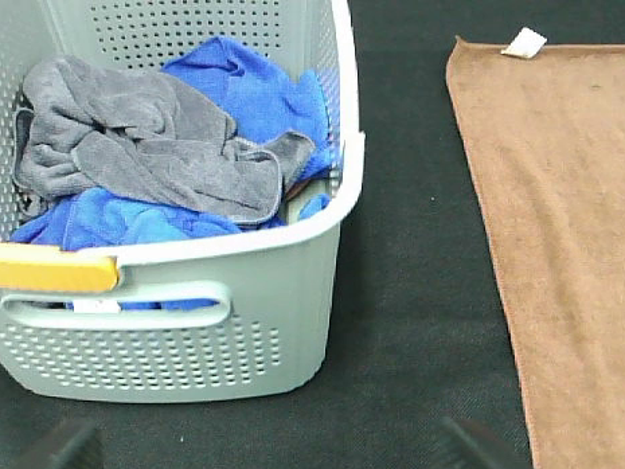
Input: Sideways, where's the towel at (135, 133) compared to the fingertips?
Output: Looks like 9.6 centimeters to the left.
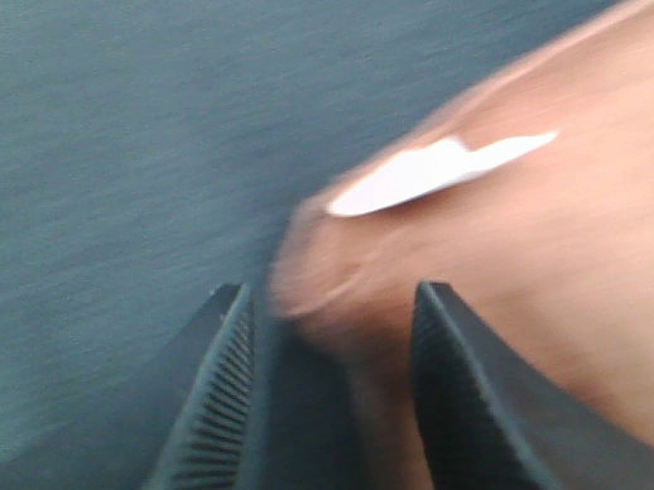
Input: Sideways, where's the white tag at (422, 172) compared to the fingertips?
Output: Looks like 2.4 centimeters to the right.
